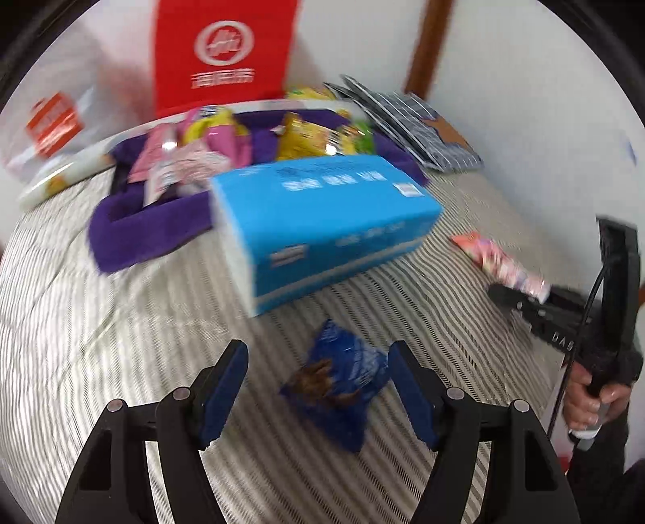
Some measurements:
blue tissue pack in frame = yes
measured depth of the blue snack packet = 118 millimetres
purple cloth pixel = (137, 229)
